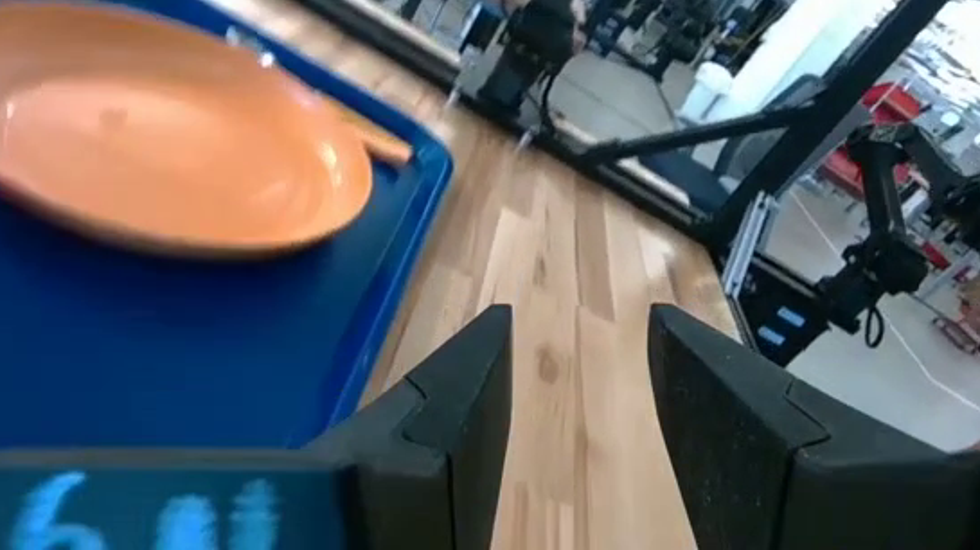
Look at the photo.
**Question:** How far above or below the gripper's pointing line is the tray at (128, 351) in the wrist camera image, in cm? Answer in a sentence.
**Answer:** Measured in the wrist cam image, the tray's vertical distance from the end effector's aim line is 9.1 cm down.

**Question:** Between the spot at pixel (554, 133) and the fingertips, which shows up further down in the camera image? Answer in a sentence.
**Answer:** The fingertips are further down in the camera image.

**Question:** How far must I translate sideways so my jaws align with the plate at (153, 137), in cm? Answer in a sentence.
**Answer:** The off-center distance of the plate from the gripper centerline is 26.4 cm left.

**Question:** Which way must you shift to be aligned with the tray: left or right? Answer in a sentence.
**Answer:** In the photo, the tray is found to the left of the gripper.

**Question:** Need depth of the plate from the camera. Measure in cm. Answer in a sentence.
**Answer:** Looking through the camera, the plate is about 38.3 cm away.

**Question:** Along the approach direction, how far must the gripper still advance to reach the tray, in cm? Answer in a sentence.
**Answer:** In the pointing direction, the distance still to close between the jaws and the tray is 14.0 cm.

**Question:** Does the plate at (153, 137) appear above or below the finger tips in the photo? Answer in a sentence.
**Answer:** The plate at (153, 137) appears above the finger tips in the photo.

